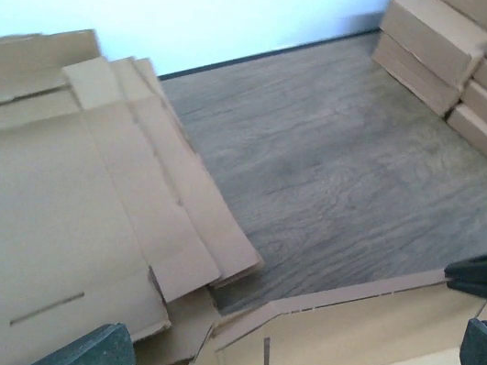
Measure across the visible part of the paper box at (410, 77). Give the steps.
Physical span ~ 4.4 cm
Endpoints: (405, 86), (421, 64)
Span in the image = sqrt((421 - 405)**2 + (86 - 64)**2) = 27 px
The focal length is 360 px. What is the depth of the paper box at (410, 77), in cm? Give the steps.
Distance = focal length * physical span / span in the image = 360 * 4.4 / 27 = 58.7 cm
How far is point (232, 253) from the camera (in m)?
0.369
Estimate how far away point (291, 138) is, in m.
0.510
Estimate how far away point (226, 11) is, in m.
0.547
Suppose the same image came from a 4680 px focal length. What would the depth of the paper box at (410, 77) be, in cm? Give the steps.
Distance = focal length * physical span / span in the image = 4680 * 4.4 / 27 = 762.7 cm
